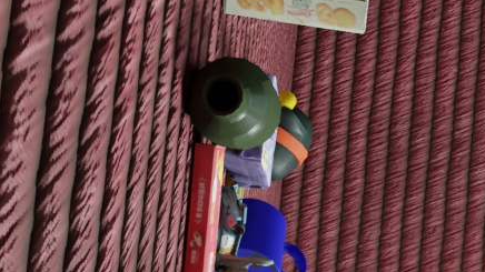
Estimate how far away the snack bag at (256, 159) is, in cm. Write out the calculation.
Endpoints: (268, 74), (253, 188)
Physical size ≈ 12.5 cm
Size in the image = √((268 - 253)² + (188 - 74)²) = 115 px
Focal length ≈ 1020 px
Distance = focal length × physical size / size in the image = 1020 × 12.5 / 115 = 110.9 cm
